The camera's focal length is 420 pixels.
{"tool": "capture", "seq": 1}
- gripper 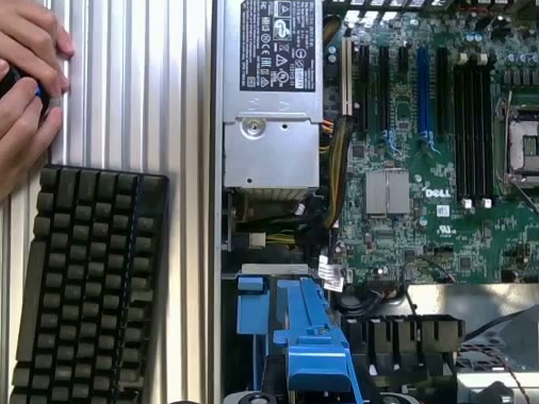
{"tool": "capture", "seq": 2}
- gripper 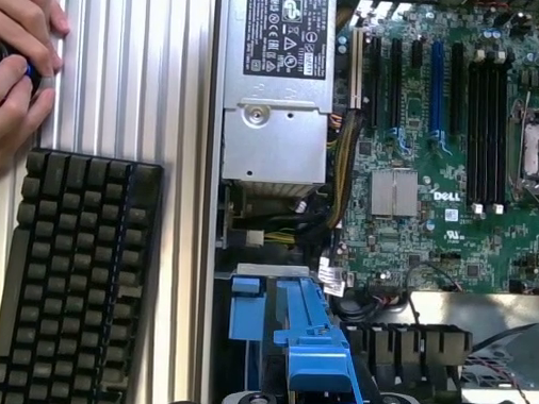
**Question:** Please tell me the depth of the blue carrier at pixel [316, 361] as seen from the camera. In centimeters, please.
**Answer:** 10.7 cm.

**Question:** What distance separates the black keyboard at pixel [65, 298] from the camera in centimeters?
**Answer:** 38.5 cm.

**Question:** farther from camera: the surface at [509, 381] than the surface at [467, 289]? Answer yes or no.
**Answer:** No.

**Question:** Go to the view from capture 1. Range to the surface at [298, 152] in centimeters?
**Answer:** 27.9 cm.

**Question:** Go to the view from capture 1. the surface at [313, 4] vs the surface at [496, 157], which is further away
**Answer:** The surface at [496, 157].

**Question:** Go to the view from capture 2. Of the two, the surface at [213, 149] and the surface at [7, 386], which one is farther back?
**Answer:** The surface at [7, 386].

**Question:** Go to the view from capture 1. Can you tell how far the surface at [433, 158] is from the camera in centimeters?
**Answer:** 43.2 cm.

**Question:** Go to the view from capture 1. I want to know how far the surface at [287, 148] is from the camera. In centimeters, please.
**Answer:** 28.0 cm.

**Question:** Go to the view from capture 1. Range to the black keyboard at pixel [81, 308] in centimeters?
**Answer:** 40.8 cm.

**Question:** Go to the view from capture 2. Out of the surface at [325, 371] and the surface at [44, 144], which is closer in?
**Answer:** The surface at [325, 371].

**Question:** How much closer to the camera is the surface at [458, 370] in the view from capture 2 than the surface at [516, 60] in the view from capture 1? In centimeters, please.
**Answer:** 11.6 cm.

